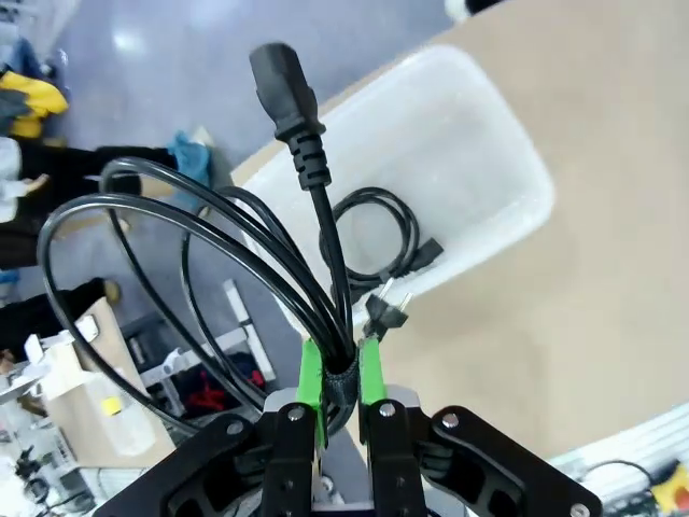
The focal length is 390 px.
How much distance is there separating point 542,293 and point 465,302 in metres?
0.101

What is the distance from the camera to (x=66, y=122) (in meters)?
2.291

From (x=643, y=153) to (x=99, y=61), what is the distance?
2944 mm

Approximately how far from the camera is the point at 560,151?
412 mm

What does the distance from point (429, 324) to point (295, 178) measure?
0.863 feet

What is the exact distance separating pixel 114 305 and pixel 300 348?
1.450m

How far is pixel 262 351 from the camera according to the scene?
1.696m

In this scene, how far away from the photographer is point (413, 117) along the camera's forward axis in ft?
1.504

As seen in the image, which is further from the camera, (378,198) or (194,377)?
(194,377)

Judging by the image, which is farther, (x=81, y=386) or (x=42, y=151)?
(x=81, y=386)

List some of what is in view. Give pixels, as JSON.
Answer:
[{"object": "clear bin", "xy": [506, 183]}]

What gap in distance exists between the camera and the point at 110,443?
1.176 meters

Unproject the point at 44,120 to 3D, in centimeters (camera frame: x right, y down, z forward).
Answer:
(-252.9, -123.4, 244.4)

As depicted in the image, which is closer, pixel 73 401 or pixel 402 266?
pixel 402 266

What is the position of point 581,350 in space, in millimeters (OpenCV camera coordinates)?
(309, 110, 434)

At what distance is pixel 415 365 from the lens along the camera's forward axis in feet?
1.744

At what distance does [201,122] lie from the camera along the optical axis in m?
1.739

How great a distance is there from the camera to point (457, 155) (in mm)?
457
